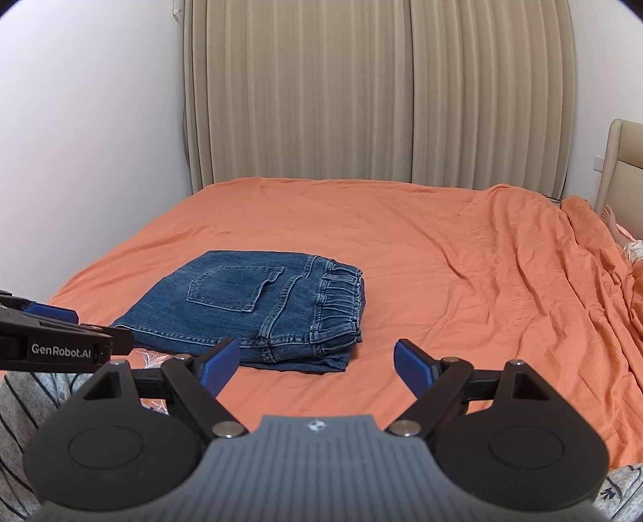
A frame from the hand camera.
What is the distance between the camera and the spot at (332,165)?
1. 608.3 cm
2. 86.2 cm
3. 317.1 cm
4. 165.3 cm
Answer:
4.
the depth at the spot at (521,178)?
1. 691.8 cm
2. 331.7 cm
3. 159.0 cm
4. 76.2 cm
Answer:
3.
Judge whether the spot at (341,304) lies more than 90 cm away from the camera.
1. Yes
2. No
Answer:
2.
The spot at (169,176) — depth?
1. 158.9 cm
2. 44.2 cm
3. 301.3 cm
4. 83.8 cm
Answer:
1.
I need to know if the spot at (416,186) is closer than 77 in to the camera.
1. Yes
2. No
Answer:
1.
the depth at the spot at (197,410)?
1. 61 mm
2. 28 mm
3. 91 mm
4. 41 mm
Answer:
1.
